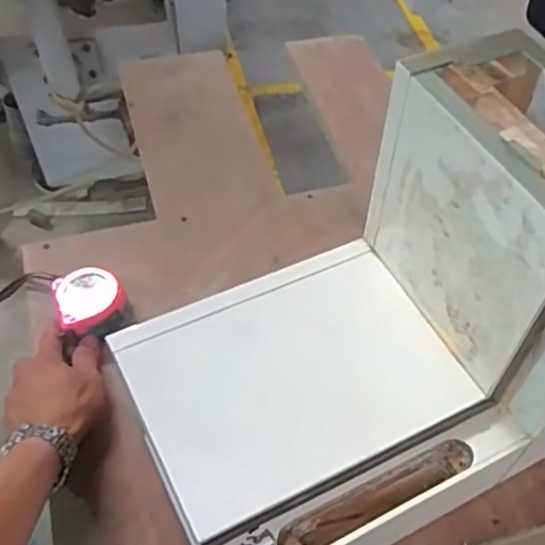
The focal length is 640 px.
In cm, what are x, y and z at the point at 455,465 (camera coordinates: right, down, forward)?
(15.3, 16.2, 51.7)

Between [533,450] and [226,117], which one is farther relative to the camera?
[226,117]

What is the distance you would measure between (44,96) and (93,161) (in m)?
0.260

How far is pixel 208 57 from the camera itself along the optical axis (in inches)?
41.22

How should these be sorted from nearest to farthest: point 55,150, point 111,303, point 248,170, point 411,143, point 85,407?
point 411,143 → point 85,407 → point 111,303 → point 248,170 → point 55,150

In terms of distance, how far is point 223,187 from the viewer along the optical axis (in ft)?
2.830

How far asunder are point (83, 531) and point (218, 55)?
751 mm

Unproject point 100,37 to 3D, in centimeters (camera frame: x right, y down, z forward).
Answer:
(-41.2, -55.8, 163.7)

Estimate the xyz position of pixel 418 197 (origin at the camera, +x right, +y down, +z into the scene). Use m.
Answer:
(0.120, -0.060, 0.524)

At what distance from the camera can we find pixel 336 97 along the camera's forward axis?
0.964 metres

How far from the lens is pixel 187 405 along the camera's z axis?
572 mm

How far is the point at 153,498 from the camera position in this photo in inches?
22.94

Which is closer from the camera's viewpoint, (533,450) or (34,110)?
(533,450)

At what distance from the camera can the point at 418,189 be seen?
1.705 feet

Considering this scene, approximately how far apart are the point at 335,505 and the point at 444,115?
0.308 m

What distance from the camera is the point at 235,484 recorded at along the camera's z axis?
1.932ft

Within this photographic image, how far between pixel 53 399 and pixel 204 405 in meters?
0.143

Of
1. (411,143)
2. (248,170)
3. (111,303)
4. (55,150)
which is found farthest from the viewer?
(55,150)

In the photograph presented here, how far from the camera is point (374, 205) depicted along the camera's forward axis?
60.3 centimetres

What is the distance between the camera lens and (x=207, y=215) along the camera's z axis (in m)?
0.824

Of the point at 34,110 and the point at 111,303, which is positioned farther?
the point at 34,110

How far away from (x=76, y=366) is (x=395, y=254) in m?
0.339

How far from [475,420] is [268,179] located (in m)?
0.464
